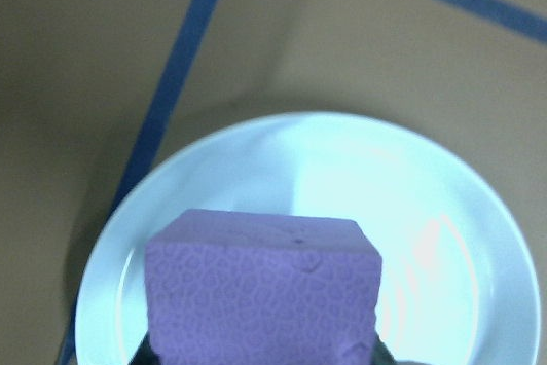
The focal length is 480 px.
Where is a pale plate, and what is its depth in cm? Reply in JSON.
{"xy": [459, 309], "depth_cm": 20.8}
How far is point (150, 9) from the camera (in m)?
0.19
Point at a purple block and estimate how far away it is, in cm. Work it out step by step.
Position in the image: (262, 299)
Endpoints: (148, 311), (373, 311)
Apparent size = 373 - 148 = 225 px
Real size ≈ 5.7 cm
Distance from the camera = focal length * real size / apparent size = 480 * 5.7 / 225 = 12.2 cm
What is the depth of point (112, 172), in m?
0.20
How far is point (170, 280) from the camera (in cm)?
12.3
